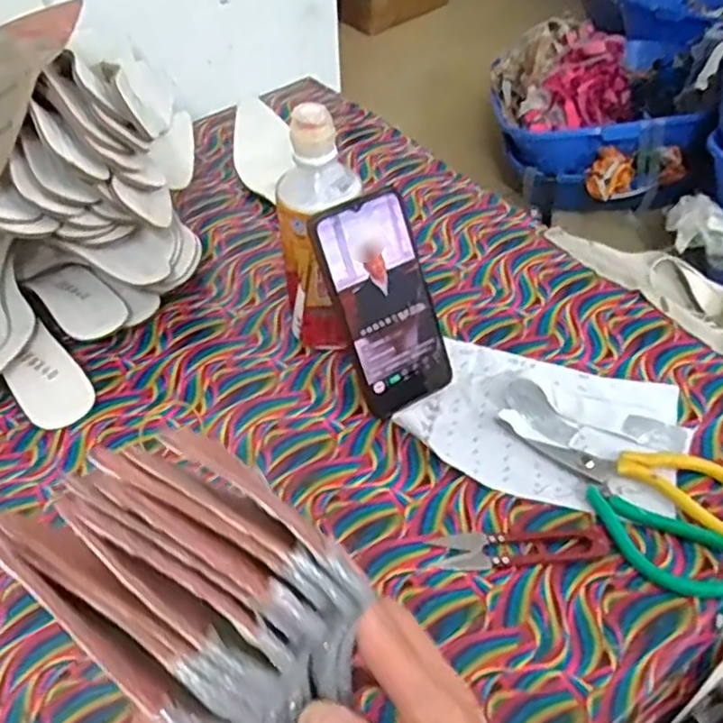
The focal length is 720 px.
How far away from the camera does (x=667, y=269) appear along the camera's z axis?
746mm

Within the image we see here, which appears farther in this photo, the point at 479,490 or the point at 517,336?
the point at 517,336

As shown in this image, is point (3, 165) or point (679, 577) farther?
point (3, 165)

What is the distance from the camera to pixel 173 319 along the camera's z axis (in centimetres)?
65.1

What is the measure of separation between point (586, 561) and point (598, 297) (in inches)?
10.79

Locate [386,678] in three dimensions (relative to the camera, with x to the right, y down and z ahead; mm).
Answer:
(11, 136, 307)

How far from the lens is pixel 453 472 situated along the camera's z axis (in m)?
0.519

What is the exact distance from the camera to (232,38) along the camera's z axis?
2.912 ft

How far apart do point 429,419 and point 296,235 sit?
17.3 cm

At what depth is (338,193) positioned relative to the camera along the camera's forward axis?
0.518 meters

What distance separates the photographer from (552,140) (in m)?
1.741

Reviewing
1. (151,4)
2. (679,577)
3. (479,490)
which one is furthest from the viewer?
(151,4)

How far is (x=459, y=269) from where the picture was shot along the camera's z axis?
26.93 inches

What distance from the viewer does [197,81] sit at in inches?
35.19

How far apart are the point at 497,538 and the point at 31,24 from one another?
535 mm

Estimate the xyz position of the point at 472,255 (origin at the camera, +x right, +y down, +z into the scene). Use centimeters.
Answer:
(10.8, -10.3, 69.8)

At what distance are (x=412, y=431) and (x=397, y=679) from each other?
24.9 cm

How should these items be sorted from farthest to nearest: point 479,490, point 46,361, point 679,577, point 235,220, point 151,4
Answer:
1. point 151,4
2. point 235,220
3. point 46,361
4. point 479,490
5. point 679,577

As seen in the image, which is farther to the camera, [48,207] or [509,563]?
[48,207]

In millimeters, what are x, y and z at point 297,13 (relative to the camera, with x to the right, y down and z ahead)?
(-80, -436, 898)

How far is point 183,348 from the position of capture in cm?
62.1

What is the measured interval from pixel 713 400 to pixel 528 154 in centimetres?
135.6

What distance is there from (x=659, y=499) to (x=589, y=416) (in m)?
0.084
